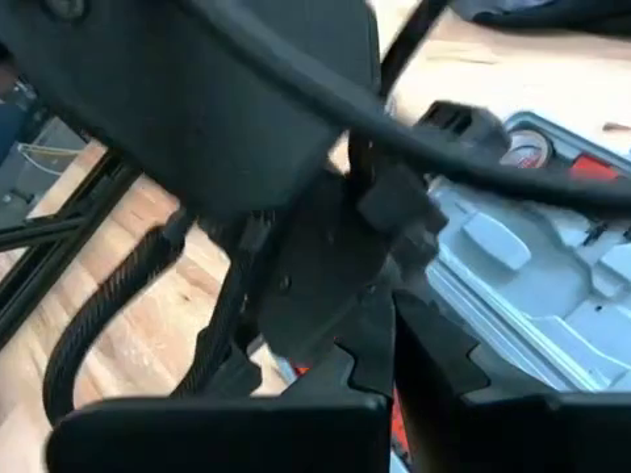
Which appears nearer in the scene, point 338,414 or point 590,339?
point 338,414

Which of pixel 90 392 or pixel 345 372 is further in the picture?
pixel 90 392

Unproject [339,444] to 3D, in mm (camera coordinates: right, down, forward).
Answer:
(2, 17, 34)

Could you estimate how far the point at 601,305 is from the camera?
0.742 feet

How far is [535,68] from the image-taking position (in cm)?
33.1

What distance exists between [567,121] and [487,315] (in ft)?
0.523

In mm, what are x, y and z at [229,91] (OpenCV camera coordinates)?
(-16, -28, 84)

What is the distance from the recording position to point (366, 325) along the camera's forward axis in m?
0.081

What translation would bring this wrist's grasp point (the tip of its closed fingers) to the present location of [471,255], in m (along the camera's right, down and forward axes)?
(0.084, -0.006, 0.172)

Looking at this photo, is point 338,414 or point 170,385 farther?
point 170,385

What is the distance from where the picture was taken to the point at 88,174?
22.77 inches

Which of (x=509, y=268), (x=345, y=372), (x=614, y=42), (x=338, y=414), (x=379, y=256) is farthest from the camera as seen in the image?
(x=614, y=42)

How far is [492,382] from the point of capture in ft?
0.193

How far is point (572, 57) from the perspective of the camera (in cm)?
31.8

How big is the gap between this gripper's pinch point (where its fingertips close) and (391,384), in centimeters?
4.7

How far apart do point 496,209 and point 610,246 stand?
73mm

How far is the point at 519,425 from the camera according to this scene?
0.040 meters

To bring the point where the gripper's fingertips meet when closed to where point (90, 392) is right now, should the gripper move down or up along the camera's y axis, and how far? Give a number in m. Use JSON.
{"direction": "down", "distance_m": 0.129}

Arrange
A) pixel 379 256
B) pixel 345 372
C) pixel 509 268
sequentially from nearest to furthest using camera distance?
pixel 345 372 → pixel 379 256 → pixel 509 268

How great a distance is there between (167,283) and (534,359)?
0.341 metres

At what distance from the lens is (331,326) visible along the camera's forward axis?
13.0cm

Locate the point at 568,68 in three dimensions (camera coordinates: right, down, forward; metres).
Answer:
(0.198, -0.131, 0.315)

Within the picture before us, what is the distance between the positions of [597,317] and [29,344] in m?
0.565

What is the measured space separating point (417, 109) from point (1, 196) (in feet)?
7.118

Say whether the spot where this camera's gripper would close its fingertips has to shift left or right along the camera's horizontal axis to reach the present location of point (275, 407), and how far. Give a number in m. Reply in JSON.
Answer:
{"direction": "left", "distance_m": 0.024}

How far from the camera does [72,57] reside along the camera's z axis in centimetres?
7.5
